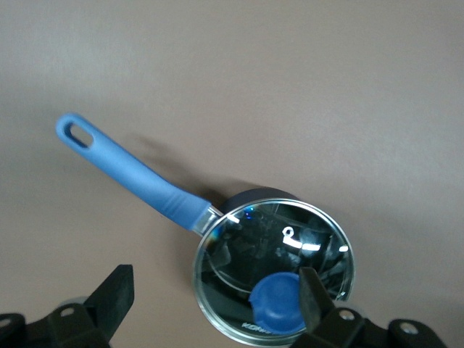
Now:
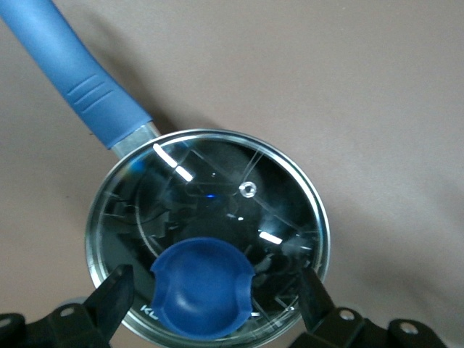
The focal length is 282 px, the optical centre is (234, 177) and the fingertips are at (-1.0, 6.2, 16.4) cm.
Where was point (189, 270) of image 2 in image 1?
[271, 294]
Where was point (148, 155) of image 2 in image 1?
[218, 229]
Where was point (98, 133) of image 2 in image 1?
[182, 223]
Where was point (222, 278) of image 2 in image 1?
[291, 294]
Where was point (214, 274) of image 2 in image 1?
[286, 293]
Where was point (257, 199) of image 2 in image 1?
[295, 235]
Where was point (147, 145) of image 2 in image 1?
[217, 224]
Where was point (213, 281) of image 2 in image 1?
[286, 296]
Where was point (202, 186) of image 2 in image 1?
[259, 239]
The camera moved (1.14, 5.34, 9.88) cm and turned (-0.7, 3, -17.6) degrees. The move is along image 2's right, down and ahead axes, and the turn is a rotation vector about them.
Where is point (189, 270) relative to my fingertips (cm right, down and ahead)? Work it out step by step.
Same point in image 1: (271, 294)
Lens distortion: small
Corrected for the turn = (271, 294) rotated by (0.7, -3, 17.6) degrees = (220, 293)
Shift in x = 220 − 189 = 31 px
Pixels from centre = 220 − 234 = -14 px
Depth = (focal length × move right − pixels from centre × move ahead) ÷ shift = (282 × 1.14 − (-14) × 9.88) ÷ 31 = (321.48 − (-138.32)) ÷ 31 = 459.8 ÷ 31 = 14.8 cm
Right of the camera = (x − centre x) × depth ÷ focal length = (189 − 234) × 14.8 ÷ 282 = -2.4 cm
Down from the camera = (y − centre y) × depth ÷ focal length = (270 − 177) × 14.8 ÷ 282 = 4.9 cm
Offset = (right, down, depth) − fingertips = (-2.4, 4.9, 14.8) − (-1.0, 6.2, 16.4) = (-1.4, -1.3, -1.6) cm
Would the fingertips close on that exact spot? maybe
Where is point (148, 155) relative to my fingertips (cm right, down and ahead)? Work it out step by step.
Same point in image 1: (218, 229)
Lens distortion: small
Corrected for the turn = (218, 229) rotated by (0.7, -3, 17.6) degrees = (189, 216)
Shift in y = 216 − 155 = 61 px
Pixels from centre = 216 − 177 = 39 px
Depth = (focal length × move down − pixels from centre × move ahead) ÷ shift = (282 × 5.34 − 39 × 9.88) ÷ 61 = (1505.88 − 385.32) ÷ 61 = 1120.56 ÷ 61 = 18.4 cm
Right of the camera = (x − centre x) × depth ÷ focal length = (148 − 234) × 18.4 ÷ 282 = -5.6 cm
Down from the camera = (y − centre y) × depth ÷ focal length = (155 − 177) × 18.4 ÷ 282 = -1.4 cm
Offset = (right, down, depth) − fingertips = (-5.6, -1.4, 18.4) − (-1.0, 6.2, 16.4) = (-4.6, -7.6, 2.0) cm
Would the fingertips close on that exact spot? no
